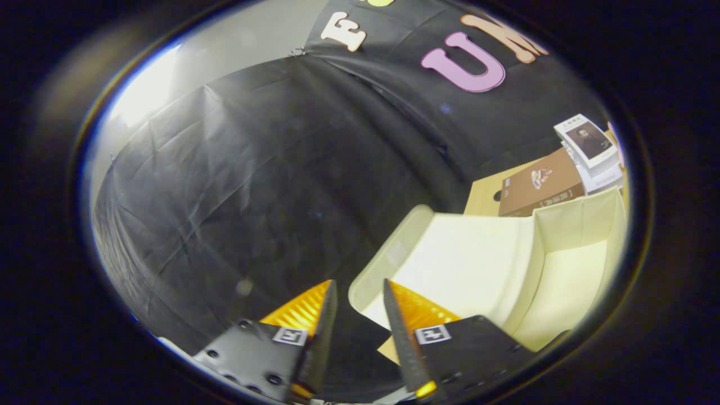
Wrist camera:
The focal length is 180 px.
Query: farther from camera: the spot at pixel x=391, y=226 or the spot at pixel x=248, y=161?
Result: That would be the spot at pixel x=391, y=226.
Query: From the camera's point of view, which is nearer: the spot at pixel x=222, y=134 or the spot at pixel x=429, y=126?
Result: the spot at pixel x=222, y=134
Query: Report the depth value at the spot at pixel x=274, y=112. I need it in metres.
Result: Estimated at 0.569 meters.
Query: depth check: the spot at pixel x=296, y=248 vs the spot at pixel x=412, y=76, which is farther
Result: That would be the spot at pixel x=412, y=76.
Query: Based on this photo, what's the distance between the spot at pixel x=391, y=226 and the spot at pixel x=274, y=112? I need it in metres.
Result: About 0.694 meters apart.
Query: How much is the distance from the spot at pixel x=429, y=126 to the spot at pixel x=222, y=134? I need it in metres.
Result: The distance is about 0.933 meters.
